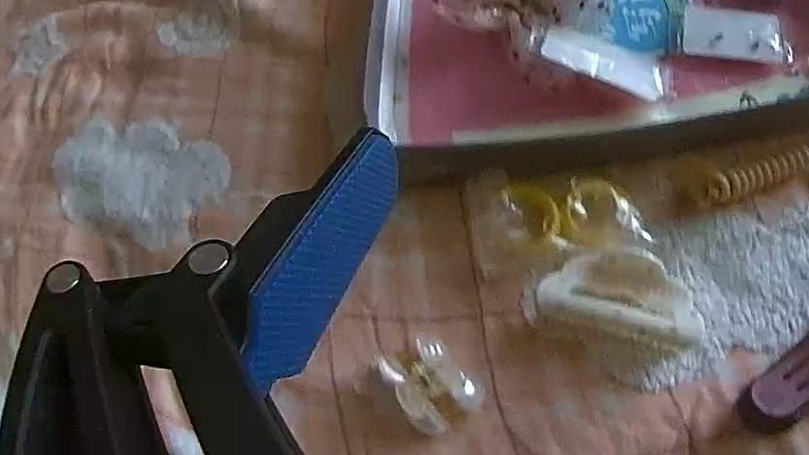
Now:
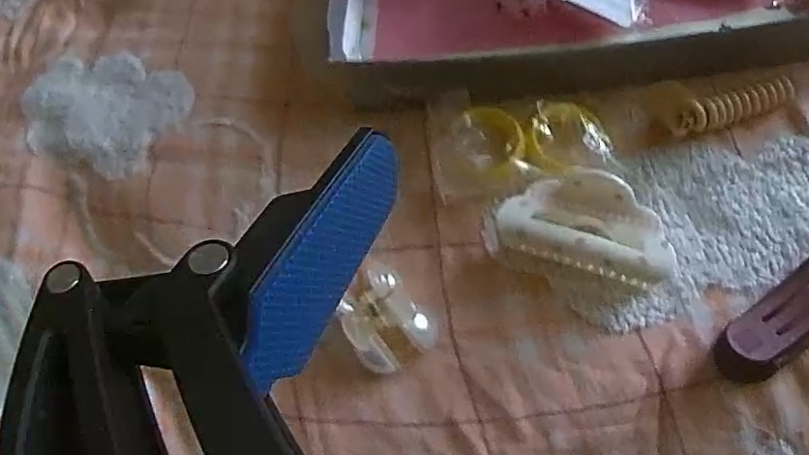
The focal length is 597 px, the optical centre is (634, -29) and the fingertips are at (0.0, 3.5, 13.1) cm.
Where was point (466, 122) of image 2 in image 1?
[504, 200]
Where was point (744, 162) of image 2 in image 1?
[765, 228]
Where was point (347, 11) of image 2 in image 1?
[381, 85]
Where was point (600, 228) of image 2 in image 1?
[634, 299]
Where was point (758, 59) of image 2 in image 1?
[777, 128]
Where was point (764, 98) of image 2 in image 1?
[784, 167]
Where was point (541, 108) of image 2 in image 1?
[575, 186]
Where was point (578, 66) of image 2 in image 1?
[607, 142]
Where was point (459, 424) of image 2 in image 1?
out of view
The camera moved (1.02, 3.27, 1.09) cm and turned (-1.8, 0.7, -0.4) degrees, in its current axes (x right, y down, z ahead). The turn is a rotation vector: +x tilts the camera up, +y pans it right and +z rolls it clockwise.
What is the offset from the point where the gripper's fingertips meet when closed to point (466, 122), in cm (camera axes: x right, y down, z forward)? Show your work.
Match in image 1: (504, 200)
Lens distortion: too large to triangulate
Depth: about 26.1 cm
Right of the camera: about -7.7 cm
Down from the camera: about 6.9 cm
From the fingertips = (right, down, depth) - fingertips = (-7.7, 6.9, 26.1) - (0.0, 3.5, 13.1) = (-7.7, 3.4, 13.0) cm
Would closing now pinch that exact spot? no
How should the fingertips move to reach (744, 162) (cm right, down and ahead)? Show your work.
Match in image 1: (765, 228)
Lens distortion: too large to triangulate
Depth: about 28.8 cm
Right of the camera: about 5.6 cm
Down from the camera: about 9.6 cm
From the fingertips = (right, down, depth) - fingertips = (5.6, 9.6, 28.8) - (0.0, 3.5, 13.1) = (5.6, 6.1, 15.7) cm
Would closing now pinch that exact spot? no
